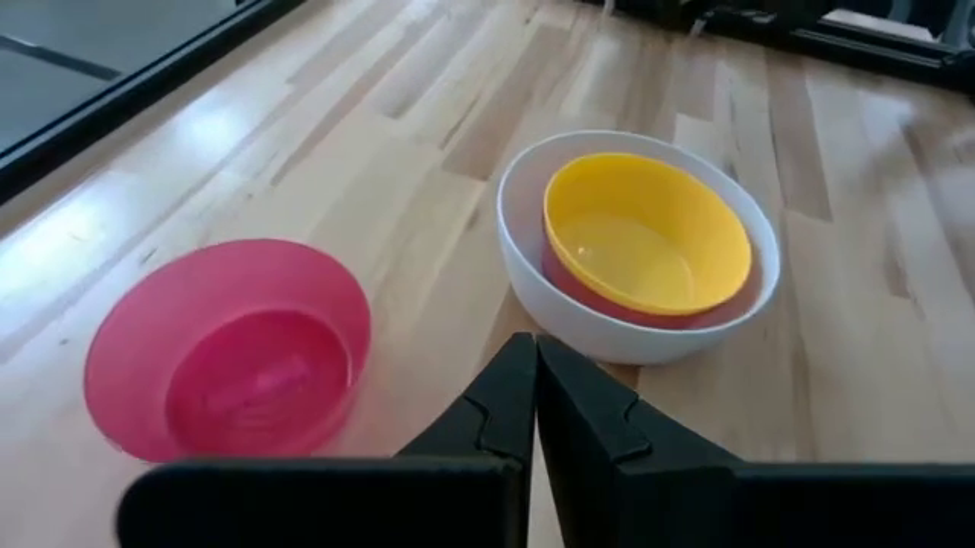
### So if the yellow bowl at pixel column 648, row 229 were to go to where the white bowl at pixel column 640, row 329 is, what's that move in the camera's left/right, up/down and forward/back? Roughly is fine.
Left: 39 millimeters, then down: 59 millimeters, then back: 110 millimeters.

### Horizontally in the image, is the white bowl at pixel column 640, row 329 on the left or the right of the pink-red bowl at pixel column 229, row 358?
Right.

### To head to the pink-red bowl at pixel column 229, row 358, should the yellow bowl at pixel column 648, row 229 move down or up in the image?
Down.

